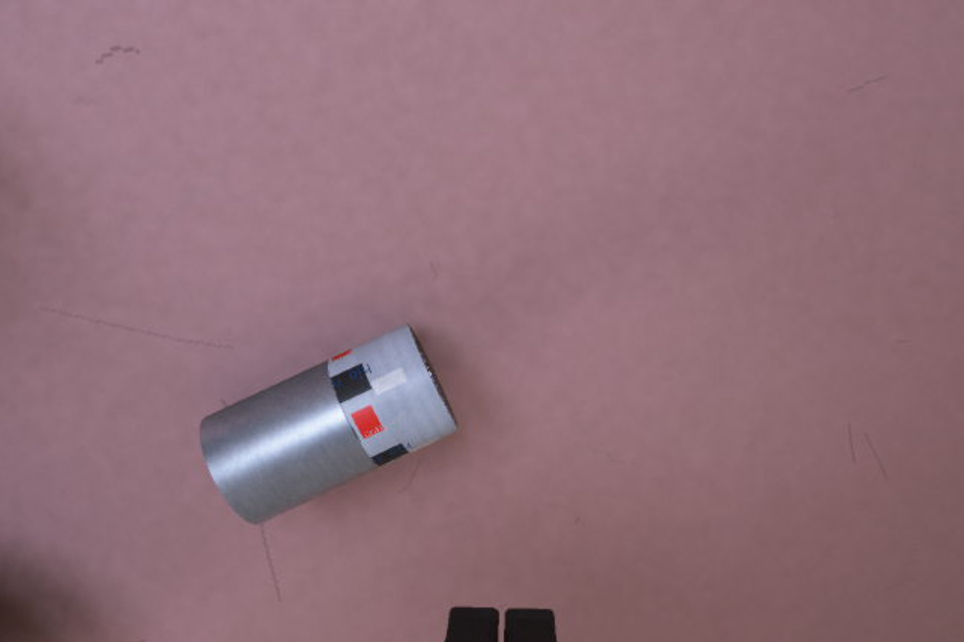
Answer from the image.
Looking at this photo, what's the depth of the battery at (325,426)?
A: 17.7 cm
B: 8.1 cm
A
How far should I advance the hand so its fingertips are level with the point at (500,42)?
A: 13.6 cm
B: 7.9 cm
B
Horizontal and vertical move so the jaws point at the battery at (325,426)?
A: right 4.5 cm, up 2.0 cm
B: left 4.5 cm, up 2.0 cm
B
Determine the axial distance between the fingertips and the point at (2,405).
A: 10.2 cm
B: 5.8 cm
C: 3.3 cm
D: 1.9 cm
B
Relative to my gripper, is the point at (218,439) on the left or the right?
A: left
B: right
A
What is the forward (approach-axis) distance from the jaw tips to the point at (218,439)?
A: 2.5 cm
B: 5.4 cm
B
By how much, and which way, is the point at (500,42) off to the side of the gripper?
left 0.1 cm
Test item: indicate whether the point at (2,405) is located left or right of the gripper.
A: left
B: right
A
